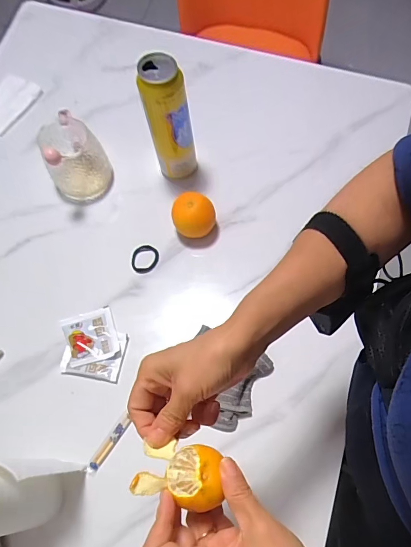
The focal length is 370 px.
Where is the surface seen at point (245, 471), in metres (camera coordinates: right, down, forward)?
(0.056, 0.282, 0.475)

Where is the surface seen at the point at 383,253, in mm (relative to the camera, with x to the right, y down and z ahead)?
(157, -14, 327)

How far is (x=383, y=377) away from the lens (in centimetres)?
33.5

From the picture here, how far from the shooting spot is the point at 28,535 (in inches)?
18.18

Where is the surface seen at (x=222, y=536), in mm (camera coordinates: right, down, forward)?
(11, 198, 240)

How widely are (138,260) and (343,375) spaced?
380mm

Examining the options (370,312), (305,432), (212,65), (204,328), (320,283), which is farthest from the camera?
(212,65)

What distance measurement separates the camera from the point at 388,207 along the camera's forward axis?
12.26 inches

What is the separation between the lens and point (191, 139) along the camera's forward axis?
0.69m

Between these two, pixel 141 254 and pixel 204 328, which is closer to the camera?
pixel 204 328

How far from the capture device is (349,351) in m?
0.54

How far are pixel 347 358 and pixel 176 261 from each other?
0.32m

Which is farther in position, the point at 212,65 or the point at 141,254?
the point at 212,65

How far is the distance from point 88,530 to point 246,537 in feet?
1.20

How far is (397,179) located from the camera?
1.024 feet

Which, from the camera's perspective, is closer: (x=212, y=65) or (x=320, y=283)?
(x=320, y=283)

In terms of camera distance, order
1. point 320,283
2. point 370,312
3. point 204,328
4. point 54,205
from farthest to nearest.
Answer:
point 54,205
point 204,328
point 370,312
point 320,283

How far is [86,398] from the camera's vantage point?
558mm

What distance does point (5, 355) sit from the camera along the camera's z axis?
60.5 cm

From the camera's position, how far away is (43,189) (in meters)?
0.75

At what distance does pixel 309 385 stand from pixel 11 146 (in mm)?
690

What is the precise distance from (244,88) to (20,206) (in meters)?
0.49

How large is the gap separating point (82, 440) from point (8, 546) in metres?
0.16
